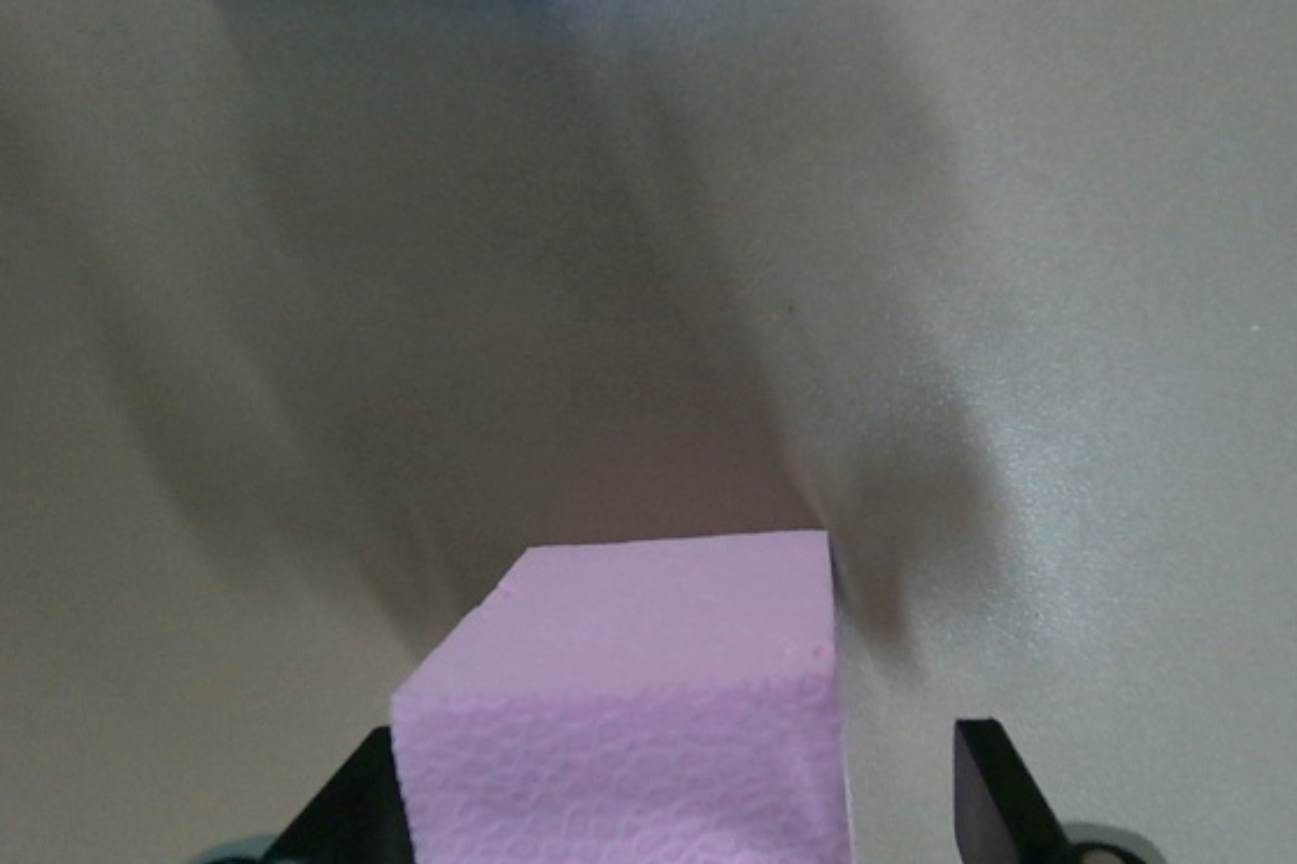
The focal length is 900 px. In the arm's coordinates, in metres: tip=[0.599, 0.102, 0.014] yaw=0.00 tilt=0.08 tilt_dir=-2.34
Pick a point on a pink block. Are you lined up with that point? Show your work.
Pink block: at (641, 755)
Spot straight below the gripper: (691, 736)
Offset right in the picture ≈ -0.001 m
Offset up in the picture ≈ 0.024 m, ignoring height (the point only appears below the landing spot because of the viewpoint)
Picture right, in the arm's axes = (cos(yaw), sin(yaw)) = (cos(0.00), sin(0.00)) = (1.000, 0.000)
Picture up, in the arm's axes = (-sin(yaw), cos(yaw)) = (0.000, 1.000)
Move = offset right * picture right + offset up * picture up = -0.001 * (1.000, 0.000) + 0.024 * (0.000, 1.000) = (-0.001, 0.024) m
Goal = tip + move = (0.599, 0.102) + (-0.001, 0.024) = (0.598, 0.126) m
Distance to move = sqrt((-0.001)^2 + 0.024^2) = 0.024 m
Lined up (within 0.02 m)? 0.024 >= 0.02, so no
